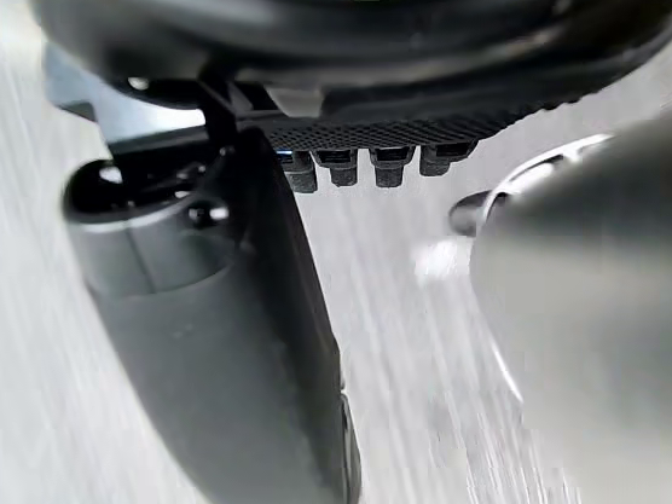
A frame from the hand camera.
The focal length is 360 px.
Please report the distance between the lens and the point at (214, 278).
That's 4.7 cm.
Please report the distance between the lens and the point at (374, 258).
That's 62.4 cm.
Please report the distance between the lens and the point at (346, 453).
That's 7.5 cm.
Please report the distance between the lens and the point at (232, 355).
That's 5.1 cm.
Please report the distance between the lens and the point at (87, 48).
That's 4.4 cm.
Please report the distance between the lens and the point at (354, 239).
That's 63.2 cm.
